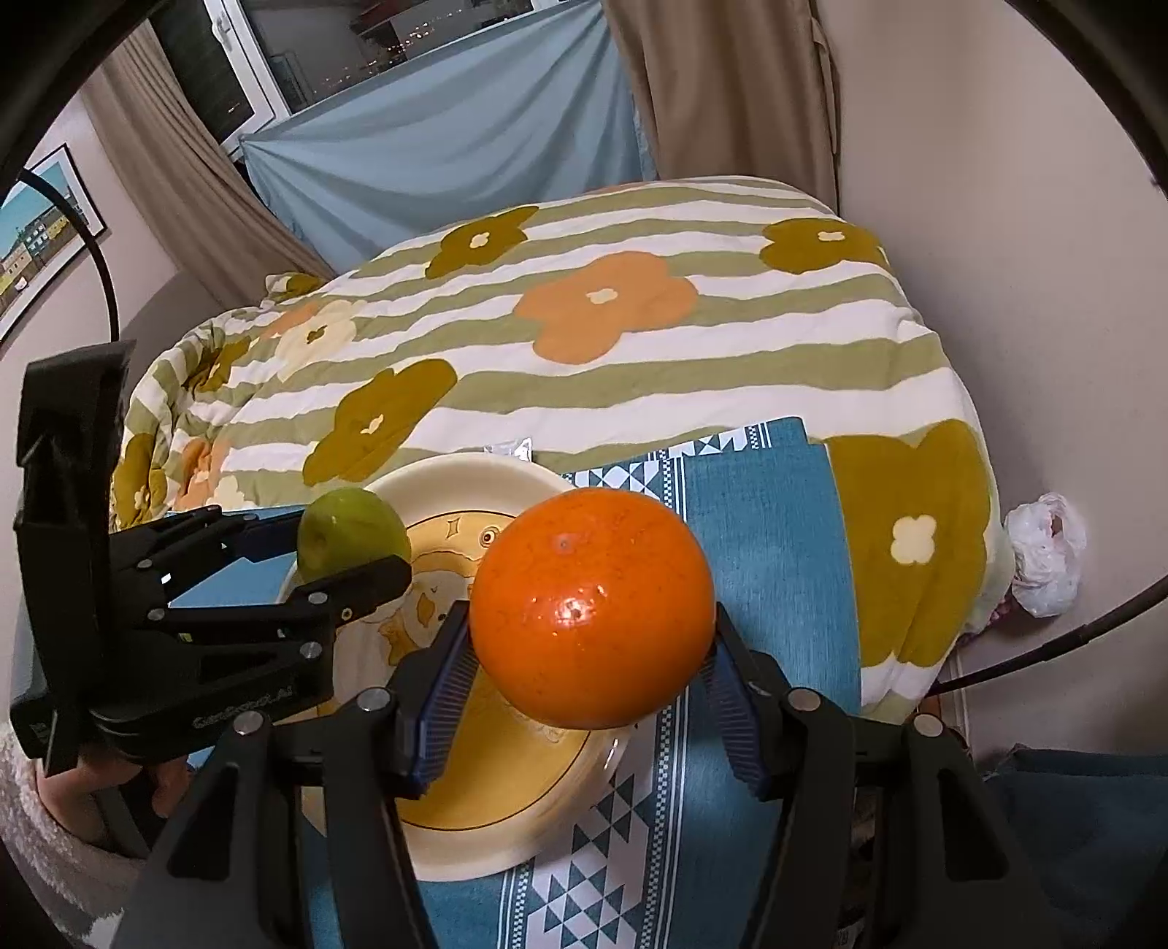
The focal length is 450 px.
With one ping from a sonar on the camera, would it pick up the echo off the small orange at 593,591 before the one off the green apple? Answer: yes
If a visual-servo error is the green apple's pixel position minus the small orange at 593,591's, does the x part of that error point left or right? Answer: left
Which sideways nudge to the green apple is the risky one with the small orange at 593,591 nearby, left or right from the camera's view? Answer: right
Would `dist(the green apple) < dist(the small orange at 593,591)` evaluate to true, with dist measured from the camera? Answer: no
